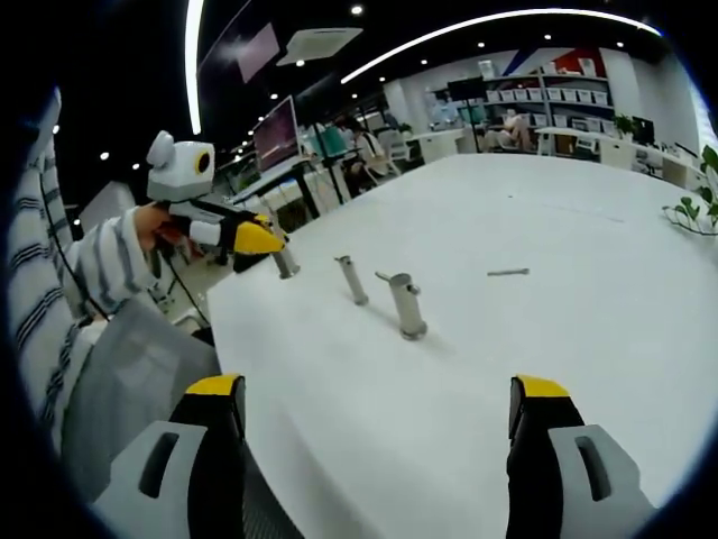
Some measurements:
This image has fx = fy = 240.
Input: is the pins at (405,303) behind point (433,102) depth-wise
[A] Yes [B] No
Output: [B] No
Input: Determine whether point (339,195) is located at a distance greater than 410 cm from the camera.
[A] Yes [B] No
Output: [B] No
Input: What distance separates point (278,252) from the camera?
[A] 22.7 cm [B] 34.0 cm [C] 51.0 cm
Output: [A] 22.7 cm
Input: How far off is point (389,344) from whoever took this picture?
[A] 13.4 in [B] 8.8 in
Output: [B] 8.8 in
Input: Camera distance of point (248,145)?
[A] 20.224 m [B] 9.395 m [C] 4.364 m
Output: [C] 4.364 m
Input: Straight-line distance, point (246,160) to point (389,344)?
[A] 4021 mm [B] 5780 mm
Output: [B] 5780 mm
